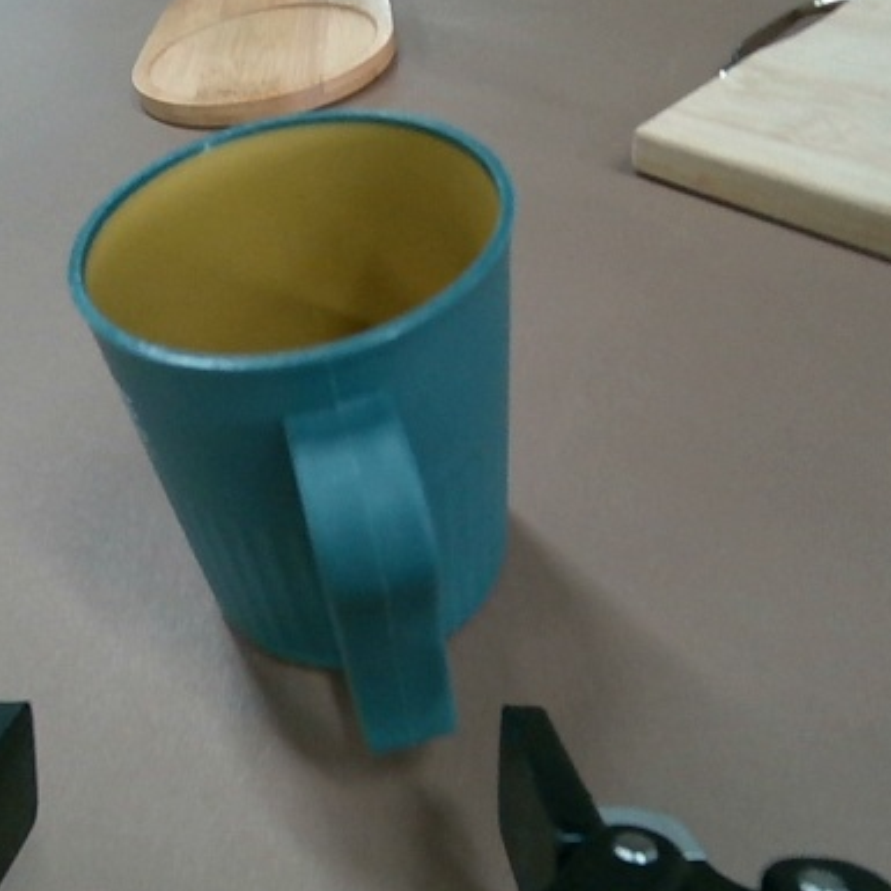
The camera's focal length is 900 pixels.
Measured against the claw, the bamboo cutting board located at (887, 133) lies right.
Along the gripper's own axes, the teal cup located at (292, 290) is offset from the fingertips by 0 in to the right, 4 in up and 2 in forward.
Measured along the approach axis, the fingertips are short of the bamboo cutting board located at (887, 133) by 6 in.
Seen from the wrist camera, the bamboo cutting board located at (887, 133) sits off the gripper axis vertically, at 6 in up.
